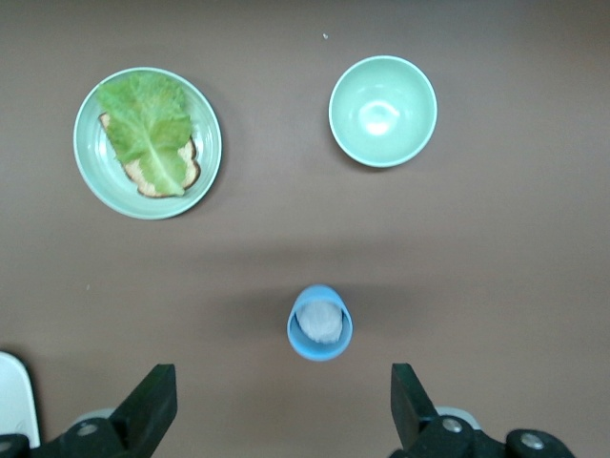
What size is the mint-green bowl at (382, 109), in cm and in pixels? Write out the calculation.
Actual size ≈ 13.6 cm
Edge pixels: (383, 55), (383, 166)
Size in pixels = 166 − 55 = 111 px
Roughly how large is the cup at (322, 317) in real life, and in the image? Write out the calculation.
Actual size ≈ 9.6 cm
Edge pixels: (309, 359), (332, 289)
Size in pixels = √((332 − 309)² + (359 − 289)²) = 74 px
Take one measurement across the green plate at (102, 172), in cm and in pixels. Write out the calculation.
Actual size ≈ 19.9 cm
Edge pixels: (73, 143), (220, 143)
Size in pixels = 220 − 73 = 147 px
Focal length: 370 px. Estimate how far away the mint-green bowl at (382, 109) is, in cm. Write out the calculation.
Depth = focal length × actual size / size in pixels = 370 × 13.6 / 111 = 45.3 cm
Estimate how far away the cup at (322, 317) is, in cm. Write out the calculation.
Depth = focal length × actual size / size in pixels = 370 × 9.6 / 74 = 48.0 cm
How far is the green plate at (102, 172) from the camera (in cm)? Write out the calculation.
Depth = focal length × actual size / size in pixels = 370 × 19.9 / 147 = 50.1 cm
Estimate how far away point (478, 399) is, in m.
0.56
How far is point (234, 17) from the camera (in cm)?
49.6
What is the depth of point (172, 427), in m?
0.57
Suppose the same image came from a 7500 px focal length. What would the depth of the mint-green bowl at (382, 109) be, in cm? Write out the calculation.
Depth = focal length × actual size / size in pixels = 7500 × 13.6 / 111 = 918.9 cm
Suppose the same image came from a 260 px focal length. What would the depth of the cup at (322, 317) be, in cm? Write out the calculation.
Depth = focal length × actual size / size in pixels = 260 × 9.6 / 74 = 33.7 cm
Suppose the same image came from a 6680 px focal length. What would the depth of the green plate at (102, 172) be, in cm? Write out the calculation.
Depth = focal length × actual size / size in pixels = 6680 × 19.9 / 147 = 904.3 cm
